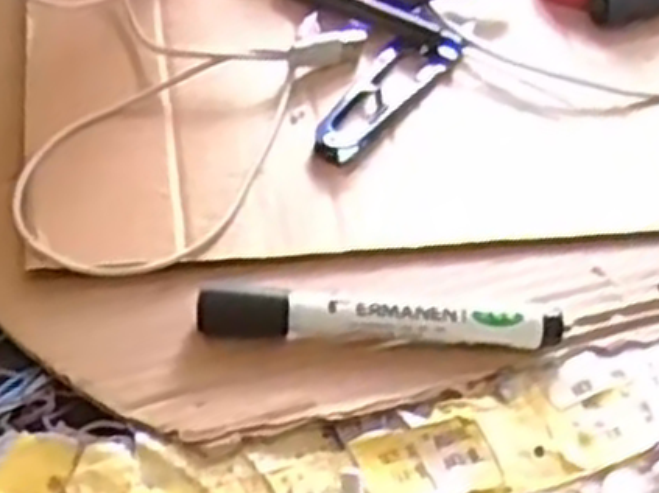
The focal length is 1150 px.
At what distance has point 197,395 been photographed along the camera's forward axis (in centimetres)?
41.0

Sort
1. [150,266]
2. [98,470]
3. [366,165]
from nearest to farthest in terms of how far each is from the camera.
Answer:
[98,470]
[150,266]
[366,165]

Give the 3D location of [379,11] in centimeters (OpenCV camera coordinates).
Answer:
(2.3, -11.0, 55.3)

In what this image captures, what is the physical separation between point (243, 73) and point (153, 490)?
0.698 ft

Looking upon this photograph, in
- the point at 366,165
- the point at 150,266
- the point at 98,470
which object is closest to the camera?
the point at 98,470

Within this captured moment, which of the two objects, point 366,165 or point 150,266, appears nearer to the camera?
point 150,266

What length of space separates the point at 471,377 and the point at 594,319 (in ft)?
0.195

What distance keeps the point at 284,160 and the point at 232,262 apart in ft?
0.194

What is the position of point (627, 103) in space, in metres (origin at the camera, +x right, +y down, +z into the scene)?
(0.133, -0.064, 0.534)

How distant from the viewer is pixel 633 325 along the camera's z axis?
44.7 centimetres

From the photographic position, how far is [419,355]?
42.6 centimetres

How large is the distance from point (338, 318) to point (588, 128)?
169mm

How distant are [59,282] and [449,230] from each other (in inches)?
6.29

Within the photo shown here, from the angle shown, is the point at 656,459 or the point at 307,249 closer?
the point at 656,459

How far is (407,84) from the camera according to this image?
52.6 cm

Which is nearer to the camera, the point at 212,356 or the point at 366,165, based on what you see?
the point at 212,356

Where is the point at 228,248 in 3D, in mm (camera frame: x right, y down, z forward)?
(-40, 1, 456)

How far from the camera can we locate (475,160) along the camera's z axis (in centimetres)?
50.3

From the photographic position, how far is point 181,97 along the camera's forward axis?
0.513 m

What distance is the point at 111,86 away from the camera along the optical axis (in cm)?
51.4

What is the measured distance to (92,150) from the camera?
19.06 inches

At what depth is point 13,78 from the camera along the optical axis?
1.673 feet

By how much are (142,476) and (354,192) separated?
0.159 m
